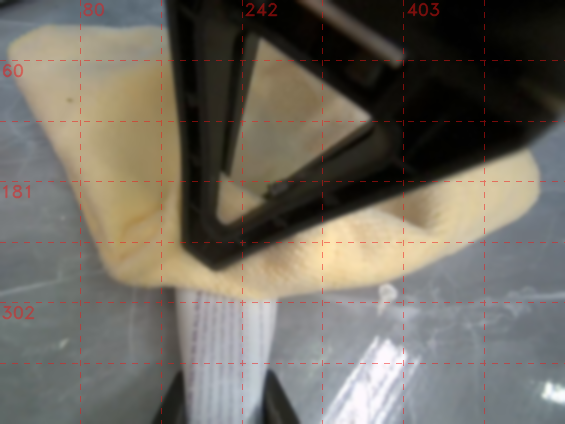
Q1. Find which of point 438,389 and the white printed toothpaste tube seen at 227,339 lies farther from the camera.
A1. point 438,389

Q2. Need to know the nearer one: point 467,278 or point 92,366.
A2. point 92,366

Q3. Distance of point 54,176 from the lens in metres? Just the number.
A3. 0.111

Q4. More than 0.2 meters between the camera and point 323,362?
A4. Nope.

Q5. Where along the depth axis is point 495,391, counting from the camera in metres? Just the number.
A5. 0.127

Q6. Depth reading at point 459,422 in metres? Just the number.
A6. 0.118

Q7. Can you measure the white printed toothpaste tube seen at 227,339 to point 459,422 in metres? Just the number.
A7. 0.091

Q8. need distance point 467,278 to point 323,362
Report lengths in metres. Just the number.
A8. 0.079

